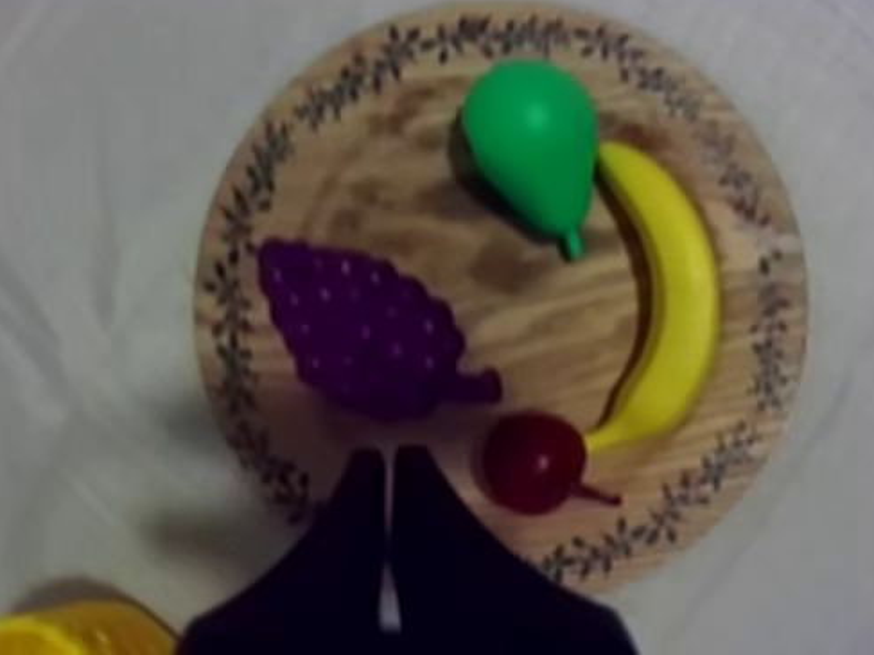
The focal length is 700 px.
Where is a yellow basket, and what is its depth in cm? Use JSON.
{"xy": [115, 621], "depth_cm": 32.5}
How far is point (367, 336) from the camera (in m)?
0.312
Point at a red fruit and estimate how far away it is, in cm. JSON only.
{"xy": [535, 454], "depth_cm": 30.4}
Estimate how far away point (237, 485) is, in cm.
37.2
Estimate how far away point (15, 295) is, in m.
0.399
